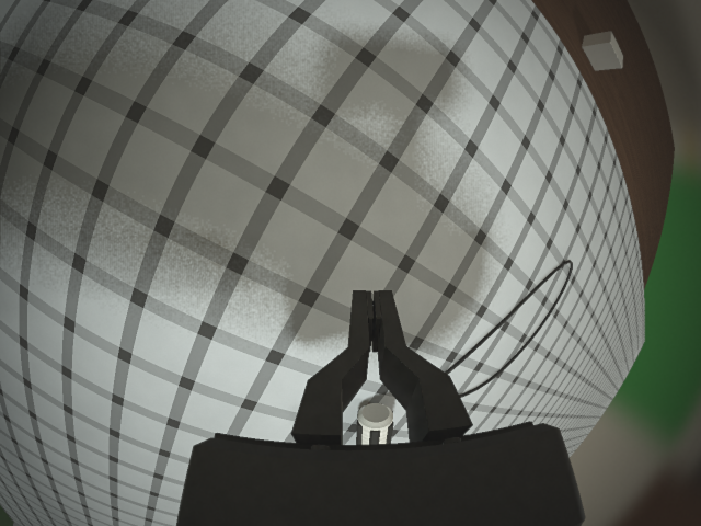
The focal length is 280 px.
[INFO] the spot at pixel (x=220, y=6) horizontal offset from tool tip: 3 in to the left
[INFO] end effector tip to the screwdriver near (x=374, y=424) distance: 4 in
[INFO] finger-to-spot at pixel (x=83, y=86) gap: 7 in
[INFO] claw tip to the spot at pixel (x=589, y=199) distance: 11 in
